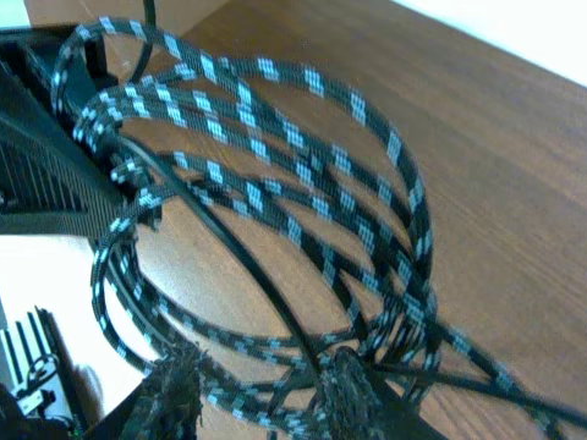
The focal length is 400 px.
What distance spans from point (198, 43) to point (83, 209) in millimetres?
743

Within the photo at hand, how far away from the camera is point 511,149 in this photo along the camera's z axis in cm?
50.9

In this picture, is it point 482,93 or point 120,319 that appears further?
point 482,93

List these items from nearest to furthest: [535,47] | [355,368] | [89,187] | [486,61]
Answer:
[355,368], [89,187], [535,47], [486,61]

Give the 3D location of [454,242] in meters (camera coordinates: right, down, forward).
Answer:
(0.184, 0.026, 0.469)

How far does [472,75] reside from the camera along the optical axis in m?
0.578

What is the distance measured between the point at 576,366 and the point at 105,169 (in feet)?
1.458

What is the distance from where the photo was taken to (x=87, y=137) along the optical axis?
12.2 cm

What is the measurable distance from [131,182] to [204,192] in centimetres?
3.1

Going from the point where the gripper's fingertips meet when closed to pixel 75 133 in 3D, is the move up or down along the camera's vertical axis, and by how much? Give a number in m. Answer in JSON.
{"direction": "up", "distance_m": 0.062}

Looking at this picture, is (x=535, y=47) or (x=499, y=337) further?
(x=535, y=47)

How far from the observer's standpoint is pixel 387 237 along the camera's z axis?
3.92 inches

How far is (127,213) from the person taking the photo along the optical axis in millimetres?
123

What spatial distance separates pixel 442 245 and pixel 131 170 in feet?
1.371

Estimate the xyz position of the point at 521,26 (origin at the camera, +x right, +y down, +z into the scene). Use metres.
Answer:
(0.301, -0.257, 0.541)

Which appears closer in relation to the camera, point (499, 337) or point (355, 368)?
point (355, 368)

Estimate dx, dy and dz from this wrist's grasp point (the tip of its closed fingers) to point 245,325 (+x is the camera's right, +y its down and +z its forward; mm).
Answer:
(-52, 93, 380)

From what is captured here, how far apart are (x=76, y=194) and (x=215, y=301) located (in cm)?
38.6

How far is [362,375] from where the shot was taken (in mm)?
76

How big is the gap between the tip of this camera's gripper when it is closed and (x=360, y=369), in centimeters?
2.5

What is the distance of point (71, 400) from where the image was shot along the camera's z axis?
0.460 meters

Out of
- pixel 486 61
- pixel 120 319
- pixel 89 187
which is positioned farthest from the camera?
pixel 486 61

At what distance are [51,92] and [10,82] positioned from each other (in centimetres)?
1.2

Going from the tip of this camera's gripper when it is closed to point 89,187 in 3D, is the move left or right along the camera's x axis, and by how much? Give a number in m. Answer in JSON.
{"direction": "left", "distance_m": 0.059}

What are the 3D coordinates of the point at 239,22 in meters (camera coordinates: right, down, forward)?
(-0.109, -0.391, 0.777)

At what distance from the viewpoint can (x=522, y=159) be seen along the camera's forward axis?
1.637ft

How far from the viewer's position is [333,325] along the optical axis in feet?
1.484
